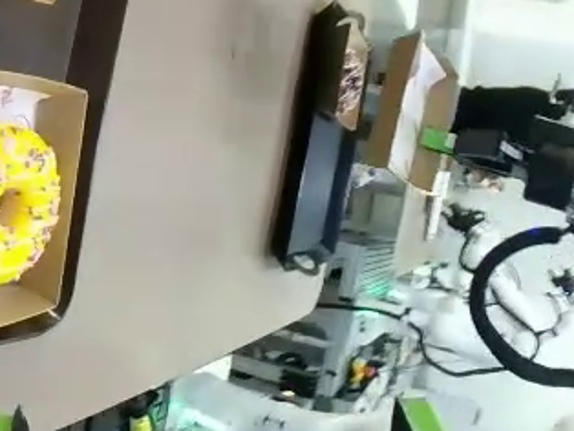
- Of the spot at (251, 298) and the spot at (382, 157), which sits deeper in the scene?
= spot at (251, 298)
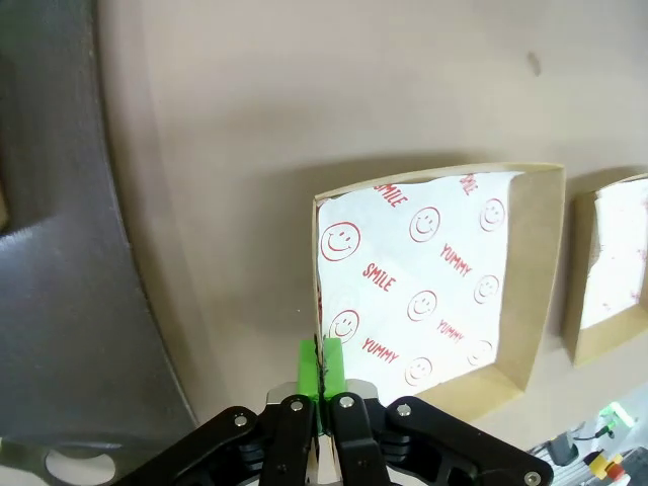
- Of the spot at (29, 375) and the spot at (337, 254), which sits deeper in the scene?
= spot at (29, 375)
